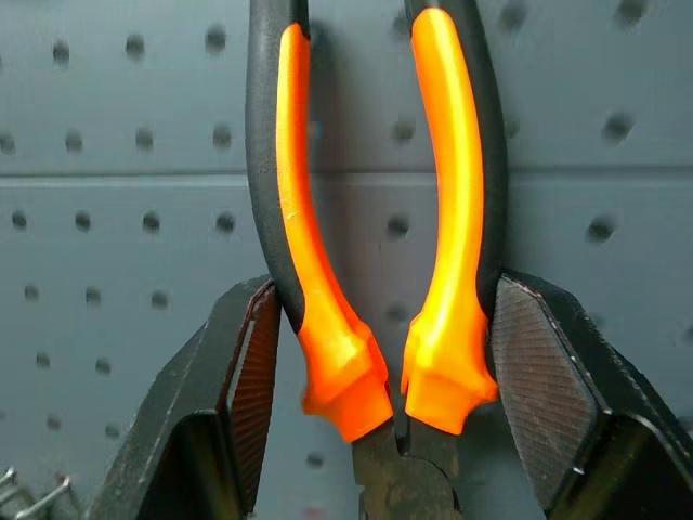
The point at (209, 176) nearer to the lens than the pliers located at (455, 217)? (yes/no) no
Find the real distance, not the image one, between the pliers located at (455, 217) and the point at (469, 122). Roughly 1.8 cm.
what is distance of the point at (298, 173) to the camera 8.5 cm, roughly.
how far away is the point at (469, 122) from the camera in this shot The point at (469, 122) sits about 8.2 cm away.
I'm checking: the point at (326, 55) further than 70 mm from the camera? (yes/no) yes
